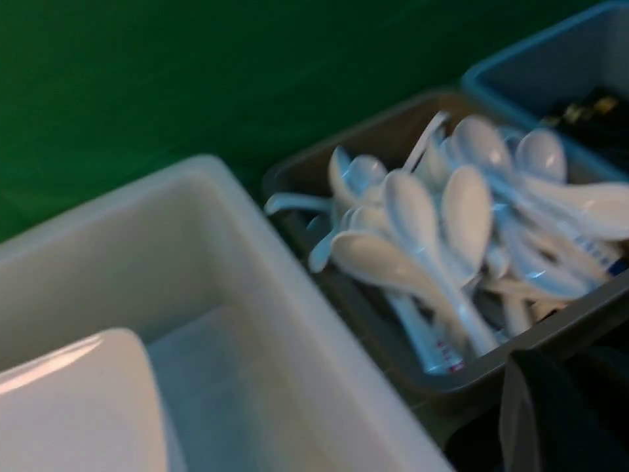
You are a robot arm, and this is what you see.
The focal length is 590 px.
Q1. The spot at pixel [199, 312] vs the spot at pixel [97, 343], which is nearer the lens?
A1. The spot at pixel [97, 343]

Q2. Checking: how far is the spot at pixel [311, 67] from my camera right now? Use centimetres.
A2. 55.2 cm

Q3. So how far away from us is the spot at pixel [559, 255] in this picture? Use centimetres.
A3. 45.5 cm

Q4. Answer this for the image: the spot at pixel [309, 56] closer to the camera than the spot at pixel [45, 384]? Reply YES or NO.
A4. NO

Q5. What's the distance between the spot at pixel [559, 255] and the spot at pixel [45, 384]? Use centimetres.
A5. 40.4 cm

